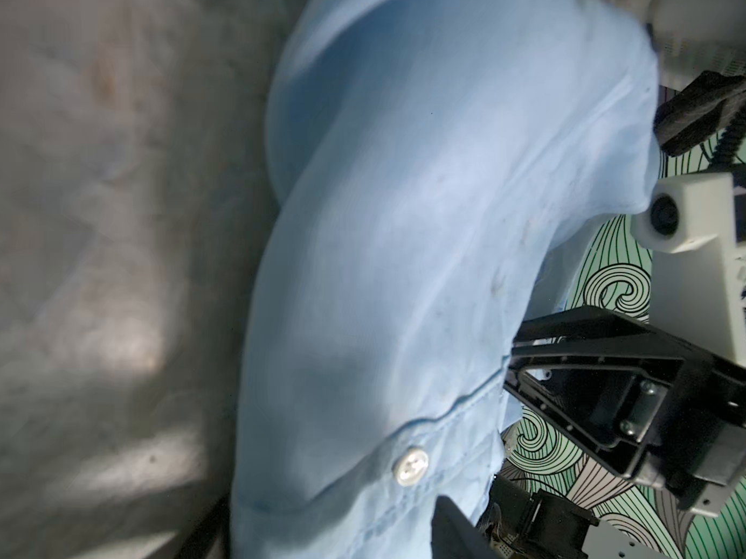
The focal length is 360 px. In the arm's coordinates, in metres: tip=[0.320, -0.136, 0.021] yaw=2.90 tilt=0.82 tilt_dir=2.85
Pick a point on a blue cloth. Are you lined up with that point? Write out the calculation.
Blue cloth: at (463, 101)
Where the gripper would land if it went straight down: (328, 513)
Error right in the image ≈ 0.016 m
Error up in the image ≈ 0.088 m
Image right, in the arm's axes = (cos(yaw), sin(yaw)) = (cos(2.90), sin(2.90)) = (-0.971, 0.239)
Image up, in the arm's axes = (-sin(yaw), cos(yaw)) = (-0.239, -0.971)
Move = error right × image right + error up × image up = 0.016 × (-0.971, 0.239) + 0.088 × (-0.239, -0.971) = (-0.037, -0.082) m
Target = tip + move = (0.320, -0.136) + (-0.037, -0.082) = (0.283, -0.218) m
Length of the move = √((-0.037)² + (-0.082)²) = 0.090 m
Lined up (within 0.02 m)? 0.090 ≥ 0.02, so no
